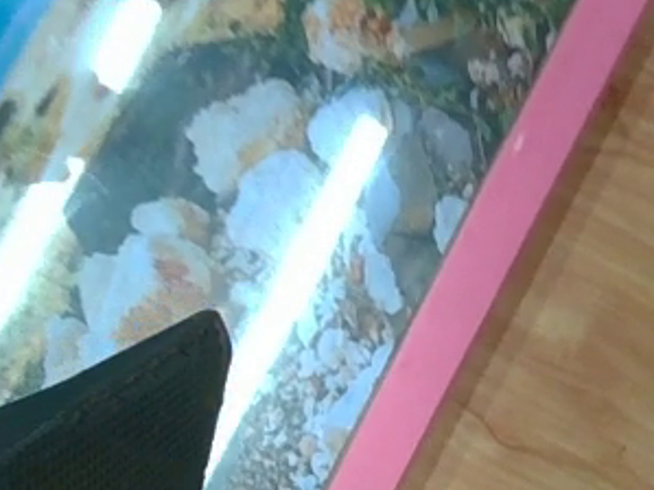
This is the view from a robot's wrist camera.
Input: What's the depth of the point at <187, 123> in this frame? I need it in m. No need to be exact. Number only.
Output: 0.36
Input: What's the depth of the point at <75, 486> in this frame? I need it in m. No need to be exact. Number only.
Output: 0.11
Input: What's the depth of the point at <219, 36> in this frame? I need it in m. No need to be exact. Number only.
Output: 0.35
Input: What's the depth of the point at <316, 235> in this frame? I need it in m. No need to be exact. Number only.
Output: 0.34
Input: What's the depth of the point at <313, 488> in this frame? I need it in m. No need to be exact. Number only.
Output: 0.34
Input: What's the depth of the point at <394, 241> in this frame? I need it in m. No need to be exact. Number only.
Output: 0.33
